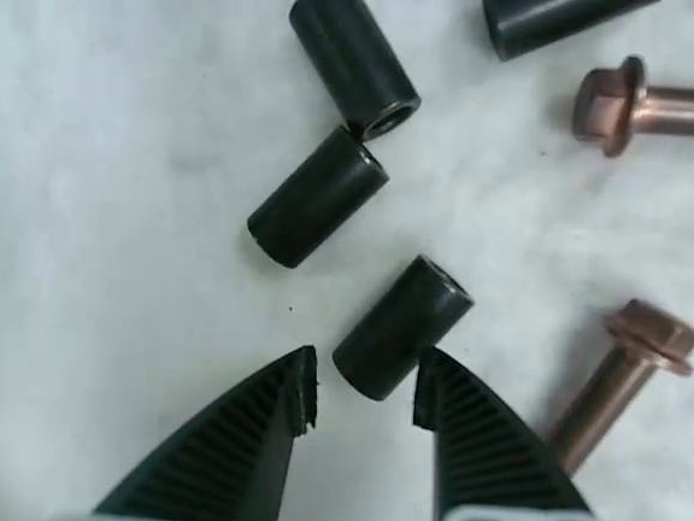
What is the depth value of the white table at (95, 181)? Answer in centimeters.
About 15.9 cm.
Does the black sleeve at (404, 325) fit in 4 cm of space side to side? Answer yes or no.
Yes.
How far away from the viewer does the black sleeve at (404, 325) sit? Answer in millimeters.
About 126 mm.
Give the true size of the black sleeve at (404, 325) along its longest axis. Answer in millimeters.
About 35 mm.
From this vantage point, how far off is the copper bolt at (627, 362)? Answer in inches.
About 4.5 in.
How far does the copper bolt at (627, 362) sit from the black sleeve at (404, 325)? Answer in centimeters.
About 4.8 cm.
